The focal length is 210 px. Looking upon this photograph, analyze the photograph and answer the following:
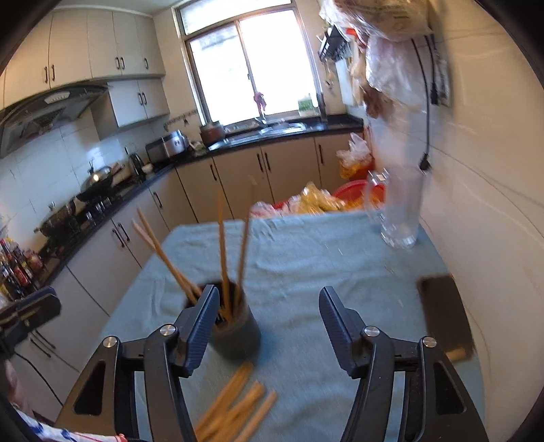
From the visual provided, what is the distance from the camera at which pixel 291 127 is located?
1.41 meters

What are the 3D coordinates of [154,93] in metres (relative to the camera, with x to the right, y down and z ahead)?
(-1.089, -1.359, 1.440)

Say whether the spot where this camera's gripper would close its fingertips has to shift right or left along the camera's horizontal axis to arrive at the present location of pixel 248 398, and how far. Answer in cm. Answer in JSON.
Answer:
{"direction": "left", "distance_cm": 2.6}

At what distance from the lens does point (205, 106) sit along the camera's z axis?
68.01 inches

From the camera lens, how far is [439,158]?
393mm

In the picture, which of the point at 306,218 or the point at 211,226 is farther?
the point at 211,226

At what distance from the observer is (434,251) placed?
12.81 inches

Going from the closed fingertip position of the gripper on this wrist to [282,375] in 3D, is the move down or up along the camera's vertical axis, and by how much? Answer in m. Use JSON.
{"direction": "down", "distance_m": 0.149}

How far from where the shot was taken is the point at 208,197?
5.343 ft

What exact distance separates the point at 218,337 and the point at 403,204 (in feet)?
1.20

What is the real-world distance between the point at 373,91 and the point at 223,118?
1.57m

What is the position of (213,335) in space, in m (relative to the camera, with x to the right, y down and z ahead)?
(-0.061, 0.112, 0.208)

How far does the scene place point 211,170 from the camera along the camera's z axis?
4.849 feet

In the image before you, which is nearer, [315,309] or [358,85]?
[315,309]

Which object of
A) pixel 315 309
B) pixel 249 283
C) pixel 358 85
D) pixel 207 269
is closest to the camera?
pixel 315 309

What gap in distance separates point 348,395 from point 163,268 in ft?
1.56

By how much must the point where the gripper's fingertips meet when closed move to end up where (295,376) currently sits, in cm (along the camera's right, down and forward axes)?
(3.4, 14.8, 9.6)

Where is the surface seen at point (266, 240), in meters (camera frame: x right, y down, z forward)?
(-0.005, 0.012, 0.482)

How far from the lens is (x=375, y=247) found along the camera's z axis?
38.2 cm

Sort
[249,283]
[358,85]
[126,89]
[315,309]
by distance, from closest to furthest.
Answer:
1. [315,309]
2. [249,283]
3. [358,85]
4. [126,89]

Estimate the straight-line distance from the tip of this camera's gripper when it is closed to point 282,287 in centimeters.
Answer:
23.6

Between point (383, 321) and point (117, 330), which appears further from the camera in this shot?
point (117, 330)

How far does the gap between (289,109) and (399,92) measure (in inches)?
59.07

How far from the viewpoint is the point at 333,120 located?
142.4cm

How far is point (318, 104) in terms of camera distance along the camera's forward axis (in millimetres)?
1466

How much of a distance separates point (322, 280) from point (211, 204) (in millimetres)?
1466

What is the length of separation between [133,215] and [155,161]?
62.2cm
